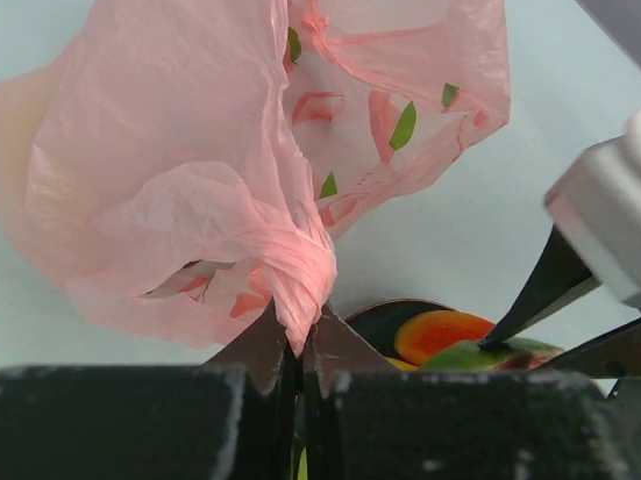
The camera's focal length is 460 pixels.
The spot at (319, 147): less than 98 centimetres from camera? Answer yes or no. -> Yes
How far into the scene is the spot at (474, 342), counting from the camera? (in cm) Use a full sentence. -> The spot at (474, 342) is at a depth of 27.9 centimetres.
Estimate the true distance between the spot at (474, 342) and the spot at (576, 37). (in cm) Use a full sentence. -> Measured in 3D, the distance from the spot at (474, 342) to the spot at (576, 37) is 51.3 centimetres.
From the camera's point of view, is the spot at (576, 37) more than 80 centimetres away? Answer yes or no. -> No
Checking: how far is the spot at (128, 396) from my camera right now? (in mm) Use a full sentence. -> From where the picture was taken, the spot at (128, 396) is about 33 millimetres away.
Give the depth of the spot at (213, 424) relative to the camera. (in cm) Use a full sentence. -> The spot at (213, 424) sits 3.2 centimetres from the camera.
